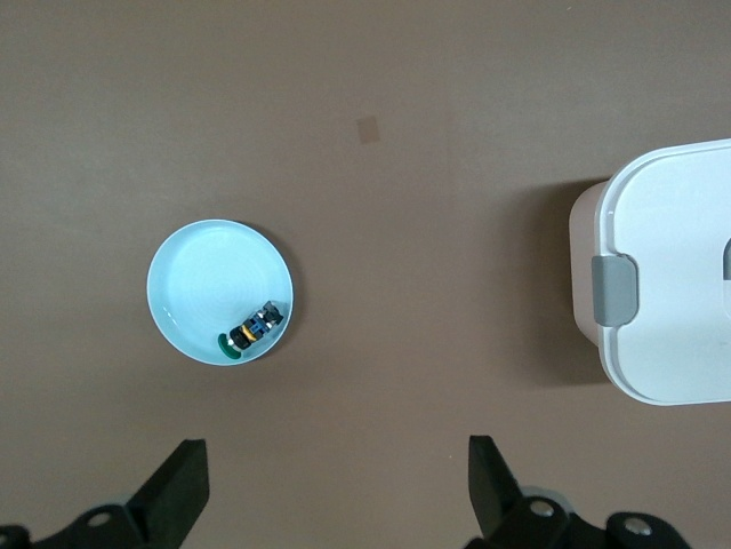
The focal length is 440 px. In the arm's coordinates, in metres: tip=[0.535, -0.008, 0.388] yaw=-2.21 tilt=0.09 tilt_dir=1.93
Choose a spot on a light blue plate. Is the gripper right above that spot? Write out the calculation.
Light blue plate: at (214, 273)
Where the gripper would land: (376, 277)
Offset right in the image: about -0.206 m
Offset up in the image: about 0.007 m
Image right, in the arm's axes = (cos(yaw), sin(yaw)) = (cos(-2.21), sin(-2.21)) = (-0.597, -0.803)
Image up, in the arm's axes = (-sin(yaw), cos(yaw)) = (0.803, -0.597)
Move = offset right * image right + offset up * image up = -0.206 * (-0.597, -0.803) + 0.007 * (0.803, -0.597) = (0.129, 0.161) m
Target = tip + move = (0.535, -0.008) + (0.129, 0.161) = (0.664, 0.153) m
Length of the move = sqrt(0.129^2 + 0.161^2) = 0.206 m
Lined up (within 0.02 m)? 0.206 >= 0.02, so no
